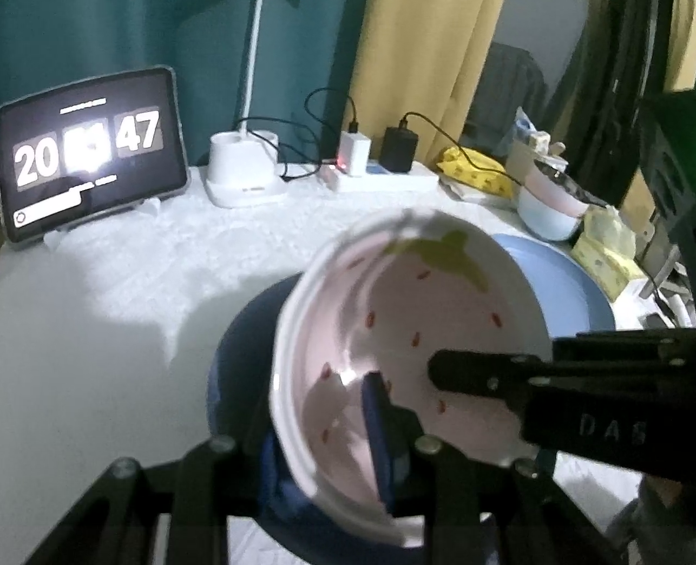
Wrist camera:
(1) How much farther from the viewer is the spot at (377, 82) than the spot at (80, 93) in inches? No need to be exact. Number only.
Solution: 7
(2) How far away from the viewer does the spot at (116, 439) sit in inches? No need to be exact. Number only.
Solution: 6
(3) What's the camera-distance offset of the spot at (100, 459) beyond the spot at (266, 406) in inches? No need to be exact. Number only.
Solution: 2
